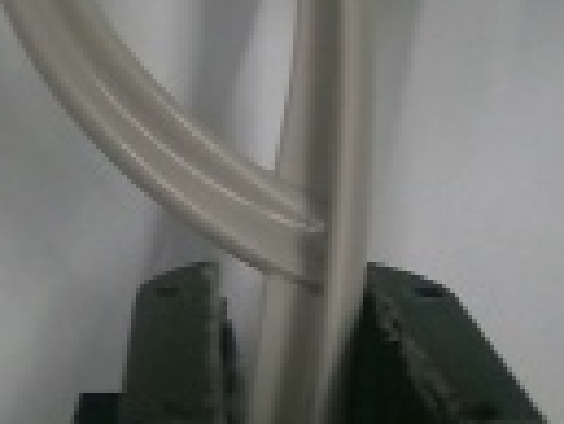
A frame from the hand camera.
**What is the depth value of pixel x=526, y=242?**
5.6 inches.

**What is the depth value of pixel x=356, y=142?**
3.9 inches.

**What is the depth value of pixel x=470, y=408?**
3.0 inches.

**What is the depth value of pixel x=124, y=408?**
3.0 inches.

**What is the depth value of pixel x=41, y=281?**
4.9 inches.

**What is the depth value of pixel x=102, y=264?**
5.0 inches.

